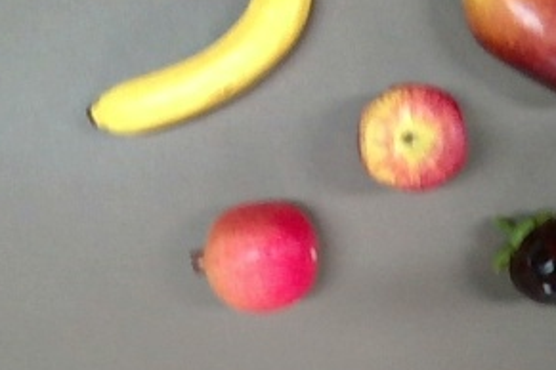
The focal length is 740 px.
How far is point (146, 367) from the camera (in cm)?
58.3
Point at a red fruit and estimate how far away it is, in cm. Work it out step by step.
Pixel: (258, 260)
Edges: (256, 203), (256, 311)
Size in pixels = 311 − 203 = 108 px
Actual size ≈ 7.4 cm
Distance from the camera = focal length × actual size / size in pixels = 740 × 7.4 / 108 = 50.7 cm
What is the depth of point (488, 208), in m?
0.528
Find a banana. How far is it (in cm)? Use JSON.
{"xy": [151, 102], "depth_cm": 50.3}
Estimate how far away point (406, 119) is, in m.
0.460
